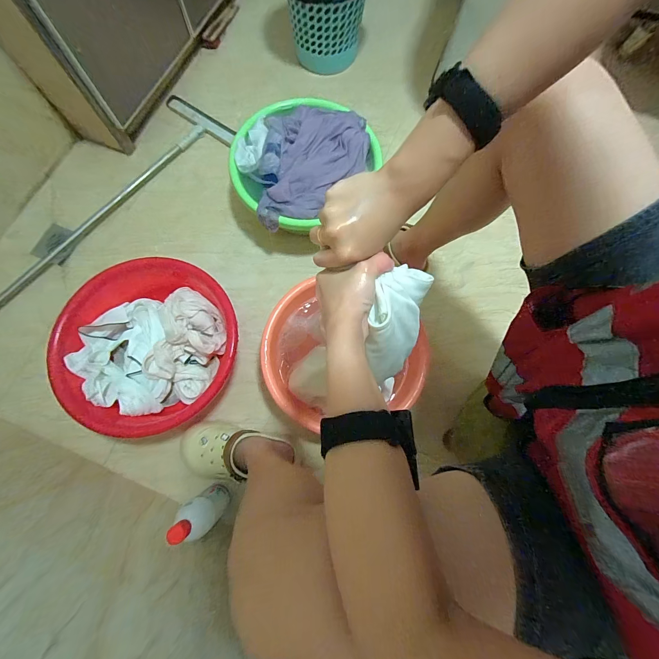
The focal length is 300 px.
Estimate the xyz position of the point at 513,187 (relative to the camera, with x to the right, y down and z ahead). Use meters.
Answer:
(0.687, -0.532, 1.132)

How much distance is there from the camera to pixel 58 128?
32.31 inches

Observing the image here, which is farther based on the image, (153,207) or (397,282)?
(153,207)

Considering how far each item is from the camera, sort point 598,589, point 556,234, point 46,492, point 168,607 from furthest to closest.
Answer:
point 556,234
point 46,492
point 168,607
point 598,589

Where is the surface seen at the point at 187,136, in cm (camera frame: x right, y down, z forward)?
(-40.7, -55.4, 87.0)

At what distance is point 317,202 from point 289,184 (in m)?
0.080

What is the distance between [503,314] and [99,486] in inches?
38.60

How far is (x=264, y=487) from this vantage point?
575 mm

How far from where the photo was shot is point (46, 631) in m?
0.289

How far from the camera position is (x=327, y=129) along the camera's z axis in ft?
2.370

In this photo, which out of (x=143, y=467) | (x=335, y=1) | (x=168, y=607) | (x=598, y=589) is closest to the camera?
(x=598, y=589)

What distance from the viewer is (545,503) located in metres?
0.297

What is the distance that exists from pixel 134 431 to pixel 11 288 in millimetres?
540

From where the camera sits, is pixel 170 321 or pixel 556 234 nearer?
pixel 170 321

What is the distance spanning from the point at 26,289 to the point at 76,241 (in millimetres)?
166

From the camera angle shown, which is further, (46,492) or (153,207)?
(153,207)

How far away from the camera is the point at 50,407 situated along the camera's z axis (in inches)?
28.11

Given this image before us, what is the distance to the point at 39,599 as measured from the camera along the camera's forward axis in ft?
1.032

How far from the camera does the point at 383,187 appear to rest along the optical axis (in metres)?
0.284

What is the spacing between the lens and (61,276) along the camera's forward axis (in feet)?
2.579

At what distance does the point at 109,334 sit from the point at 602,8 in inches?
33.41

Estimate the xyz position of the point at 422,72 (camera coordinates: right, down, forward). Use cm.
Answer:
(30.6, -84.7, 100.0)

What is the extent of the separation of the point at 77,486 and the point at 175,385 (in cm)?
23.2
